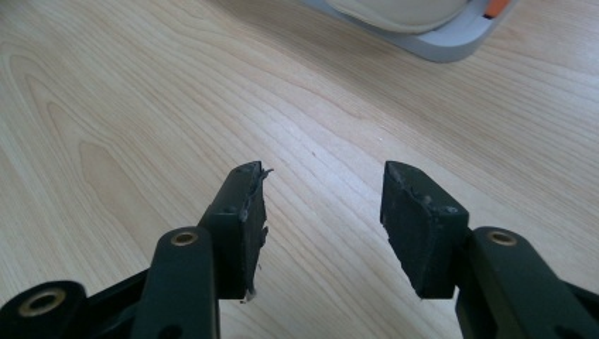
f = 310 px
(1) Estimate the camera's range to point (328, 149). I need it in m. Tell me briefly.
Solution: The z-distance from the camera to point (328, 149) is 0.173 metres.
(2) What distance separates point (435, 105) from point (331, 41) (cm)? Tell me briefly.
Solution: Measured in 3D, the distance from point (435, 105) to point (331, 41) is 8.1 centimetres.
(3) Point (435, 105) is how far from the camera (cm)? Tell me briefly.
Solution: Point (435, 105) sits 16.9 centimetres from the camera.
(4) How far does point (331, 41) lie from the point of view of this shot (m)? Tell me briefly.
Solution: Relative to the camera, point (331, 41) sits at a depth of 0.203 metres.
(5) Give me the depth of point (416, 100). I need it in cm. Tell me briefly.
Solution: Point (416, 100) lies at roughly 17.3 centimetres from the camera.
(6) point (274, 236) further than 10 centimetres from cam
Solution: yes
